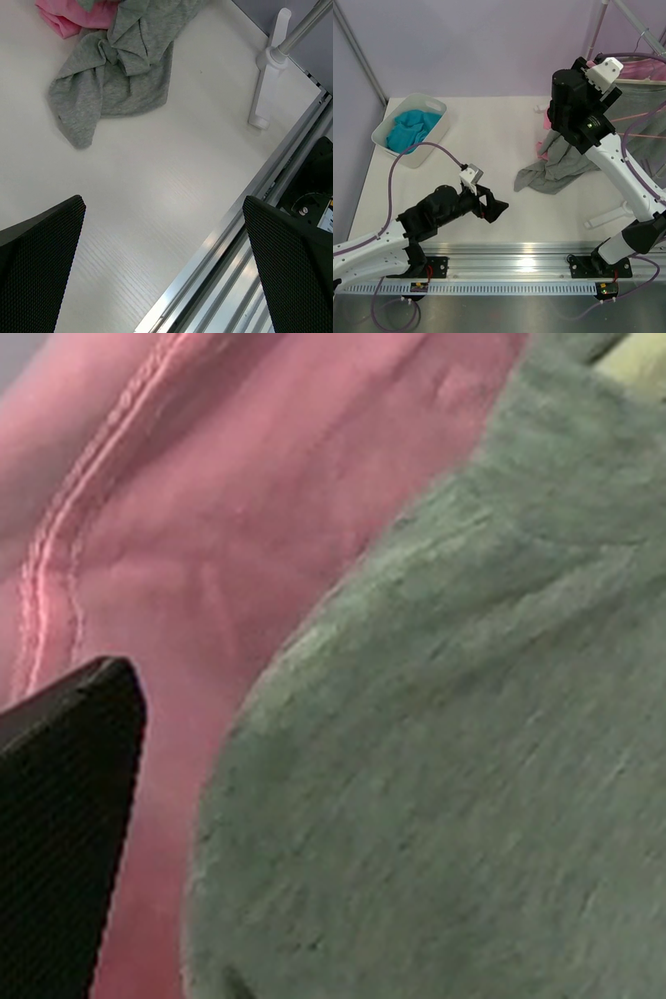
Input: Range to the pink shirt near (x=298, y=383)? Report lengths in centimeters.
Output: 21.2 cm
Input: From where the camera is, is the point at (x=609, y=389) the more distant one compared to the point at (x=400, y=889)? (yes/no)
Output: no
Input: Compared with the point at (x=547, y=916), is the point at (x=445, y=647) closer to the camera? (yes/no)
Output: yes
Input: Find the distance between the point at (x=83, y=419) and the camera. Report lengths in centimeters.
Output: 18.6 cm
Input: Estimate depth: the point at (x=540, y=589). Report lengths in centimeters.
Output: 15.9 cm
